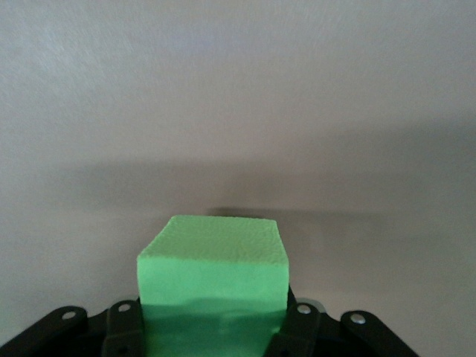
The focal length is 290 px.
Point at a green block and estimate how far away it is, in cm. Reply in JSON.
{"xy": [213, 273], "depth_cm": 10.8}
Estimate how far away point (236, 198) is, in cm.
18.6
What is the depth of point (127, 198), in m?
0.190
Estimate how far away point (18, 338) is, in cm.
9.4
